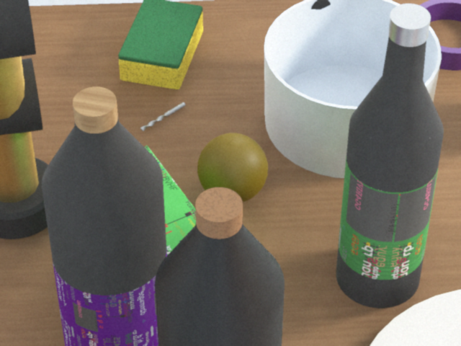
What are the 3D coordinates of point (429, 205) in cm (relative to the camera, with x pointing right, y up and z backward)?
(16.6, -2.7, -110.6)

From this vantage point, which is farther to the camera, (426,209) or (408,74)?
(426,209)

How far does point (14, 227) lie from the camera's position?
1.215 m

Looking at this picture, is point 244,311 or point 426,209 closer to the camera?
point 244,311

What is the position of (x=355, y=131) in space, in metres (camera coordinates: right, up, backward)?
(0.100, 0.033, -1.057)

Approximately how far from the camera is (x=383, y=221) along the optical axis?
1.093 meters

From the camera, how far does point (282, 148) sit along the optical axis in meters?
1.303

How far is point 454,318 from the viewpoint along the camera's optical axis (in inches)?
45.20

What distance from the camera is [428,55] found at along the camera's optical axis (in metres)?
1.308

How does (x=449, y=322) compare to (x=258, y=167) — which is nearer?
(x=449, y=322)

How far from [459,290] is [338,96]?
28.7 cm

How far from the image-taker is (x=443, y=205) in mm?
1261

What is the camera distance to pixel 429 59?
1307mm

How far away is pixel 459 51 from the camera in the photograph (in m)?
1.380

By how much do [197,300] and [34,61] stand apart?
61.0 cm

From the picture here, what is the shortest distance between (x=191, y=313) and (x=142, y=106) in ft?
1.713

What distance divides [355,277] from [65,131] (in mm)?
351
